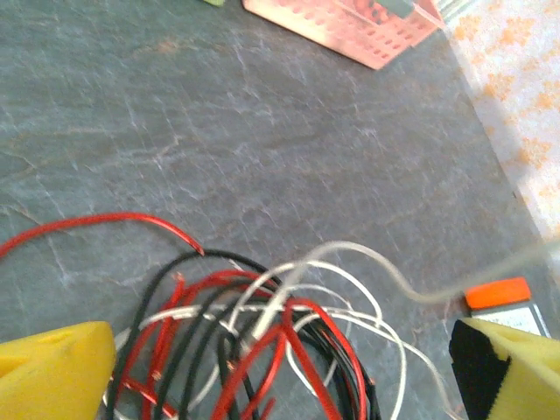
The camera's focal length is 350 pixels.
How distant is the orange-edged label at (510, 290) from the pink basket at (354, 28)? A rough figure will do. About 28 cm, straight-line.
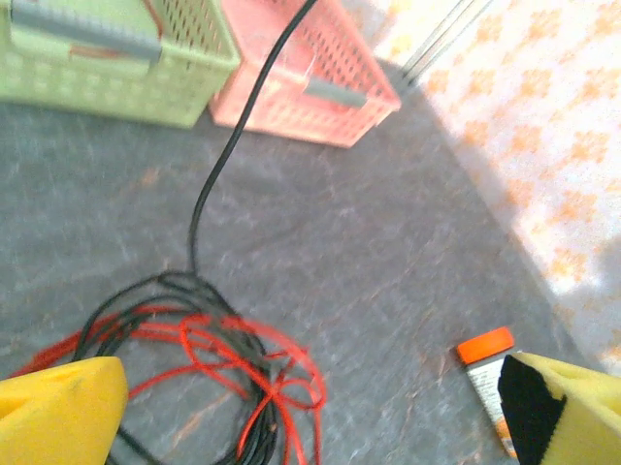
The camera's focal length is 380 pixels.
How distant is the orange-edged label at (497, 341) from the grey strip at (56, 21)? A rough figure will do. About 41 cm, straight-line.
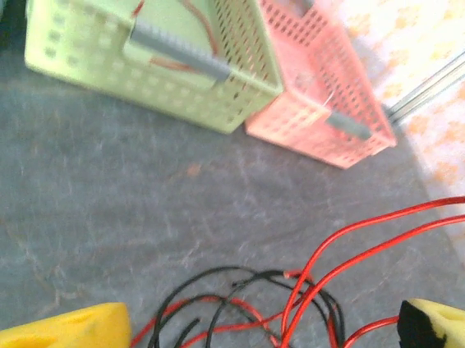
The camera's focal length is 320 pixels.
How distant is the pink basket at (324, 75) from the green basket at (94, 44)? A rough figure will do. About 42 cm, straight-line.
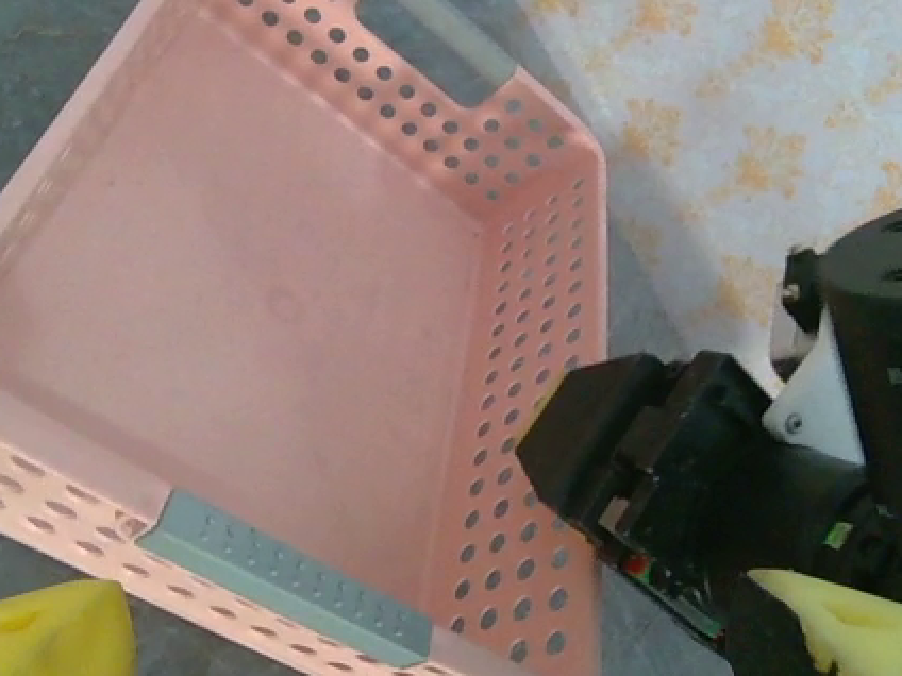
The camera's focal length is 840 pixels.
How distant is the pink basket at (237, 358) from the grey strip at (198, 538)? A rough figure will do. About 13 cm, straight-line.
